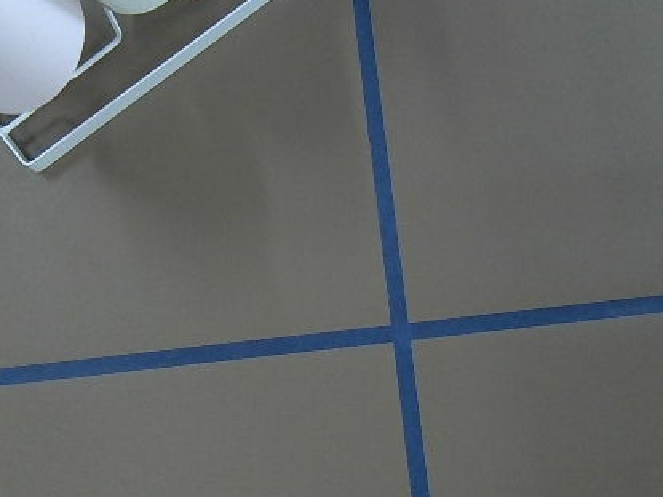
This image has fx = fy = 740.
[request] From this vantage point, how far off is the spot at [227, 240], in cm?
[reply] About 43.3 centimeters
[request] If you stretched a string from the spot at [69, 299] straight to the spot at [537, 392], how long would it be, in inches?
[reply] About 10.7 inches
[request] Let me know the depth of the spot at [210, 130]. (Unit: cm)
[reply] About 44.6 centimeters
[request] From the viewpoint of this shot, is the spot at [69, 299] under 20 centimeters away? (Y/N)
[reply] N
